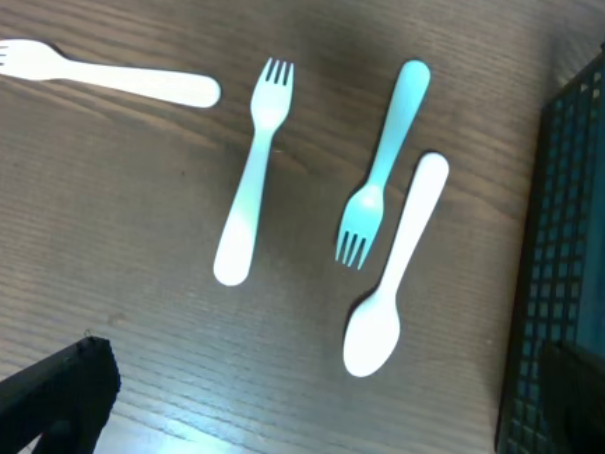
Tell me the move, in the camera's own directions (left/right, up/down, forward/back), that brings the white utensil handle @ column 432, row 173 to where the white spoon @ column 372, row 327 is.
left 4.5 cm, down 10.1 cm, back 2.6 cm
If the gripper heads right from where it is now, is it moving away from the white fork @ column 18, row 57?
yes
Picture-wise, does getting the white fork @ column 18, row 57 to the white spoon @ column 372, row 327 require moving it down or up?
down
